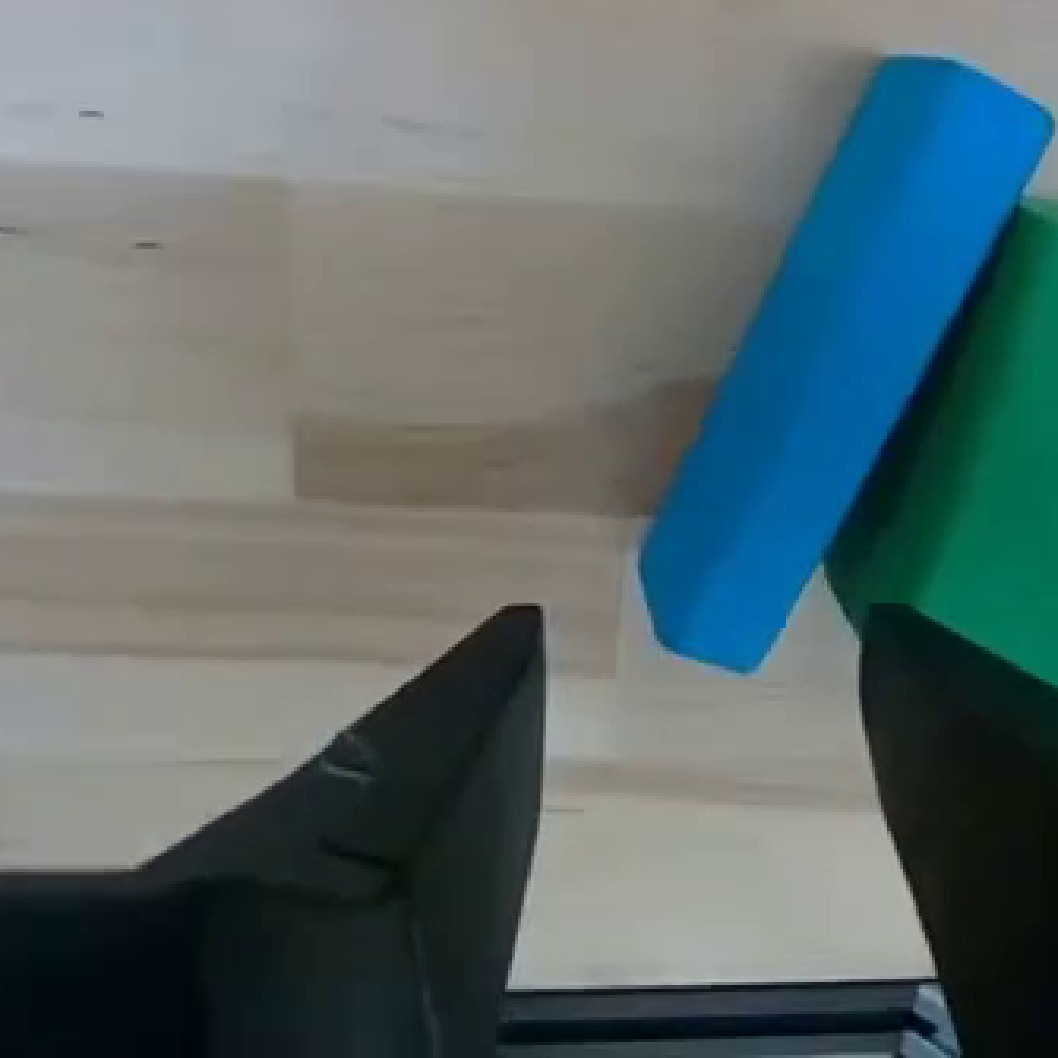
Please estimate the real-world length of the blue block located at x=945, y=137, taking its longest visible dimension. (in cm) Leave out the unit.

7.7

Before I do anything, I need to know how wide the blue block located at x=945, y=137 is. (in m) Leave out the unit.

0.023

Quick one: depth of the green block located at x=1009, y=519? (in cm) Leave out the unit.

12.4

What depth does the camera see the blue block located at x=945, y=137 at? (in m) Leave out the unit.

0.113

